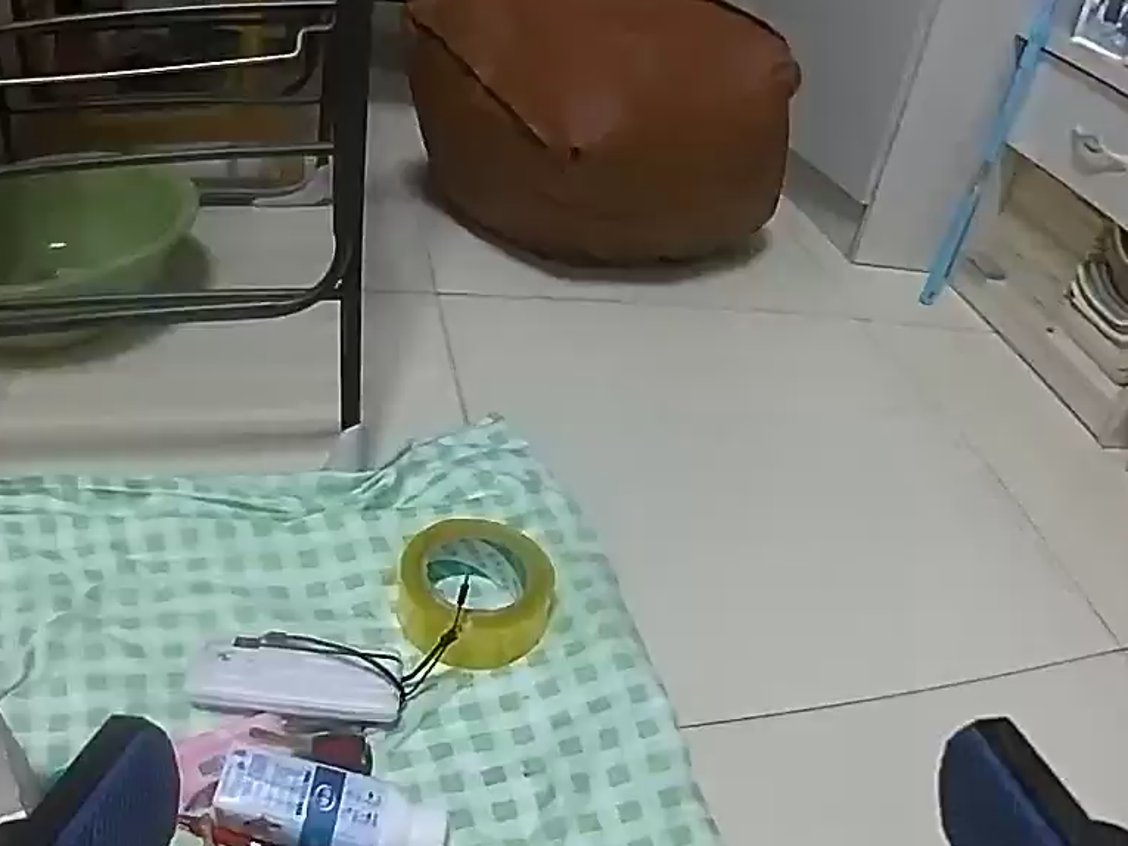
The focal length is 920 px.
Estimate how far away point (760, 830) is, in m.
0.528
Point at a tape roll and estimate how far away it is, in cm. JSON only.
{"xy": [487, 541], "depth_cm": 62.6}
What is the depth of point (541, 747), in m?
0.551
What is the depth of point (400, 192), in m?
1.092
